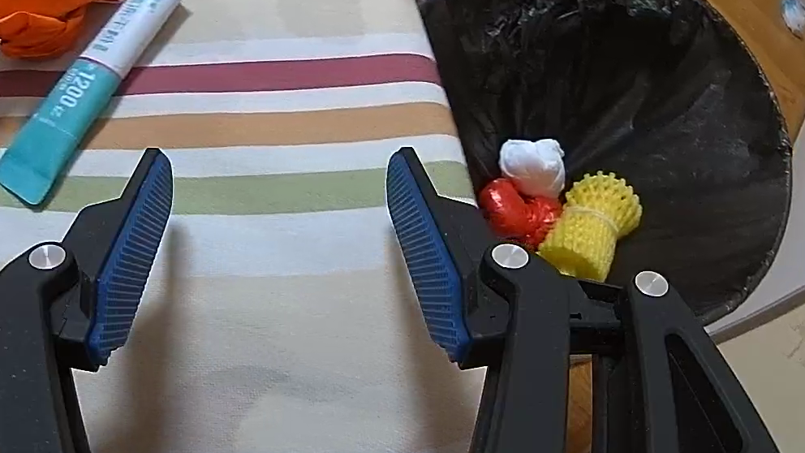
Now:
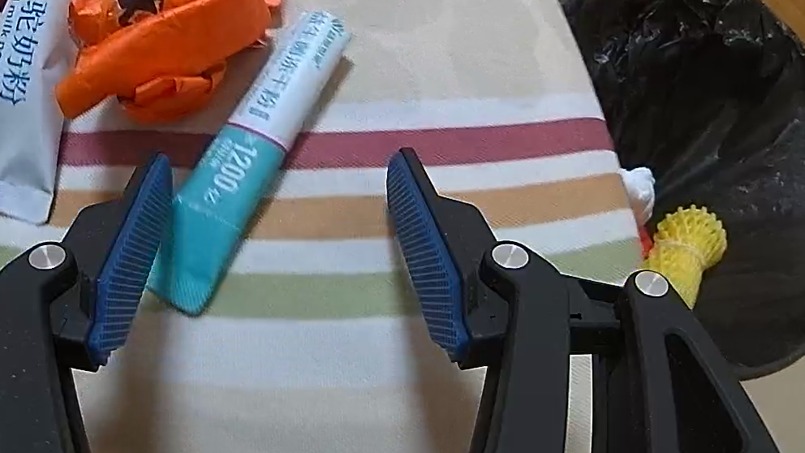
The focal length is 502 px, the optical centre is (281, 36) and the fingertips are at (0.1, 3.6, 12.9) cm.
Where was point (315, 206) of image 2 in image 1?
[144, 124]
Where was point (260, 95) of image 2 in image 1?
[103, 34]
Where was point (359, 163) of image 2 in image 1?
[183, 89]
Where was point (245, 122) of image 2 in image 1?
[88, 55]
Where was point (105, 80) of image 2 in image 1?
out of view
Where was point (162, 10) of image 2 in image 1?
out of view
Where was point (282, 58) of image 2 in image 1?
[125, 5]
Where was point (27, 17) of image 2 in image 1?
out of view
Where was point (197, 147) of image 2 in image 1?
[57, 78]
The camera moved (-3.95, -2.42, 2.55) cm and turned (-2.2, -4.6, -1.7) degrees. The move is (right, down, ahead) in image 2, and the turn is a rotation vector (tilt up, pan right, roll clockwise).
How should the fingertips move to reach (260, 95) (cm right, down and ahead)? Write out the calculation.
Match in image 1: (103, 34)
Lens distortion: too large to triangulate
Estimated depth ~ 13.6 cm
Right of the camera = (x - centre x) * depth / focal length = (260 - 281) * 13.6 / 502 = -0.6 cm
Down from the camera = (y - centre y) * depth / focal length = (95 - 36) * 13.6 / 502 = 1.6 cm
Offset = (right, down, depth) - fingertips = (-0.6, 1.6, 13.6) - (0.1, 3.6, 12.9) = (-0.7, -2.0, 0.7) cm
Between the fingers? no
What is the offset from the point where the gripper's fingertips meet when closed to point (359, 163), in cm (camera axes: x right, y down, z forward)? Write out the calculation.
Match in image 1: (183, 89)
Lens distortion: small
Corrected for the turn = (183, 89) rotated by (2.2, 4.6, 1.7) degrees = (223, 67)
Shift in x = 223 - 359 = -136 px
Pixels from centre = 223 - 281 = -58 px
Depth = (focal length * move right - pixels from centre * move ahead) / shift = (502 * (-3.95) - (-58) * 2.55) / (-136) = (-1982.9 - (-147.9)) / (-136) = -1835 / (-136) = 13.5 cm
Right of the camera = (x - centre x) * depth / focal length = (359 - 281) * 13.5 / 502 = 2.1 cm
Down from the camera = (y - centre y) * depth / focal length = (163 - 36) * 13.5 / 502 = 3.4 cm
Offset = (right, down, depth) - fingertips = (2.1, 3.4, 13.5) - (0.1, 3.6, 12.9) = (2.0, -0.2, 0.6) cm
Between the fingers? maybe
